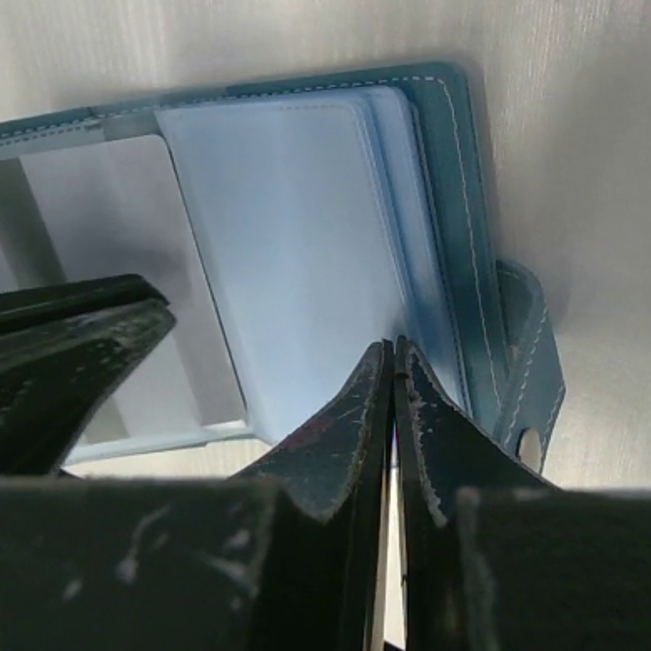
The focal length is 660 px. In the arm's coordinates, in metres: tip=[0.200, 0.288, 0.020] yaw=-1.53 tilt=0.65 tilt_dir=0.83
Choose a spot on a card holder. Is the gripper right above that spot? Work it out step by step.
Card holder: pixel (476, 317)
Going straight down, the gripper lands at: (415, 335)
Gap right in the image ~ 0.019 m
Gap up in the image ~ 0.012 m
Image right, in the arm's axes = (cos(yaw), sin(yaw)) = (cos(-1.53), sin(-1.53)) = (0.041, -0.999)
Image up, in the arm's axes = (-sin(yaw), cos(yaw)) = (0.999, 0.041)
Move = gap right * image right + gap up * image up = 0.019 * (0.041, -0.999) + 0.012 * (0.999, 0.041) = (0.013, -0.018) m
Goal = tip + move = (0.200, 0.288) + (0.013, -0.018) = (0.213, 0.270) m
Length of the move = sqrt(0.013**2 + (-0.018)**2) = 0.022 m
Lined up (within 0.02 m)? 0.022 >= 0.02, so no
